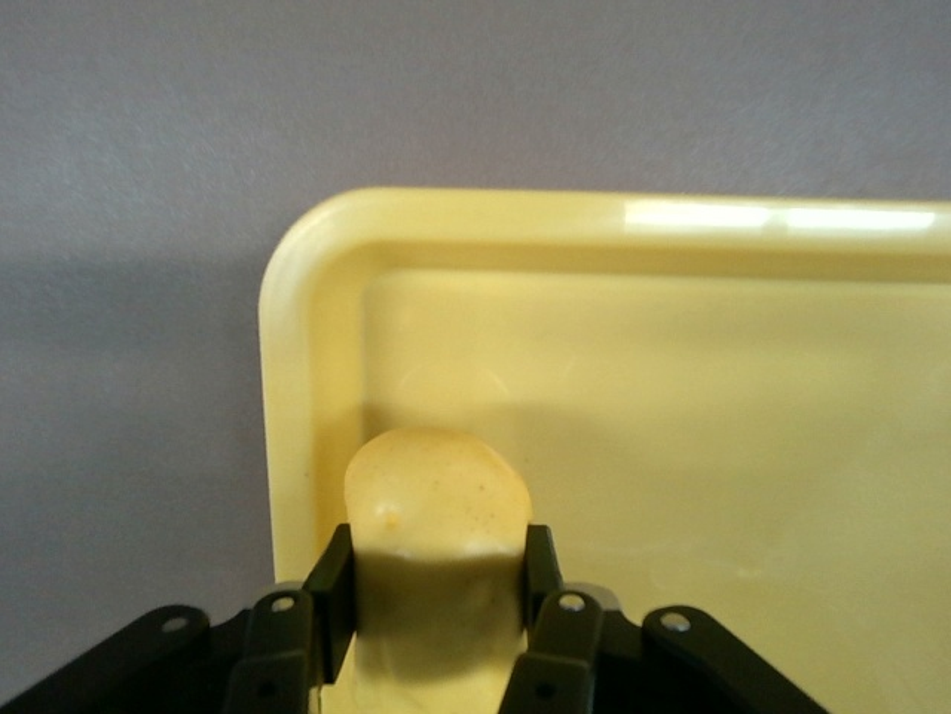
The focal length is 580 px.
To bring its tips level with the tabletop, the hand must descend 3.9 centimetres.
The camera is 19.0 centimetres above the tabletop.
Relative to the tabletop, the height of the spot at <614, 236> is 1.7 centimetres.
